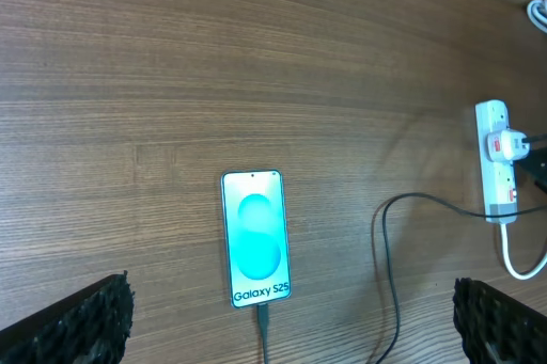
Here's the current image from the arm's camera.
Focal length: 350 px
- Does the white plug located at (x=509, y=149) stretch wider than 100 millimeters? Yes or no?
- no
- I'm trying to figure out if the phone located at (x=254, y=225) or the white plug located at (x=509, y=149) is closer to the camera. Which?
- Closer: the phone
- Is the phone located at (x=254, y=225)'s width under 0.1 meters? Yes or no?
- yes
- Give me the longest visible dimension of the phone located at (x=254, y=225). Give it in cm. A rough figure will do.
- I'd put the phone located at (x=254, y=225) at 14 centimeters.
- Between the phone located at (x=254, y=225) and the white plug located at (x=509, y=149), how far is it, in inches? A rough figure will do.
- Roughly 16 inches.
